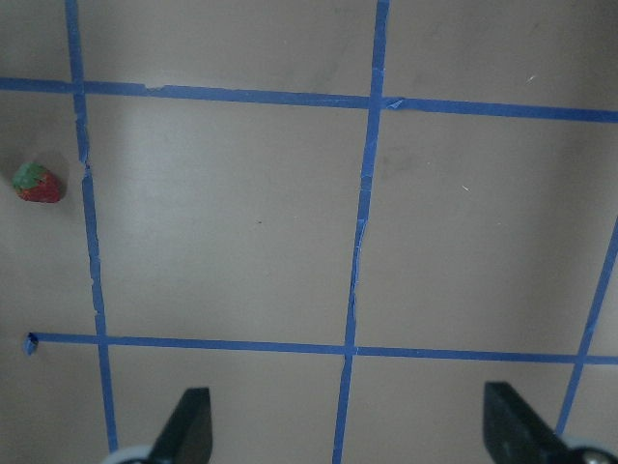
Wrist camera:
gripper to the strawberry near [35, 184]: go left or go right?
(A) left
(B) right
(A)
Ignoring left-right and up-down, how far ahead of the fingers along the tool axis is the strawberry near [35, 184]?
(A) 32.0 centimetres
(B) 20.6 centimetres
(B)
Relative to the claw's center line in the wrist camera, how far up or down is the strawberry near [35, 184]?
(A) up: 7.6 centimetres
(B) down: 7.6 centimetres
(A)
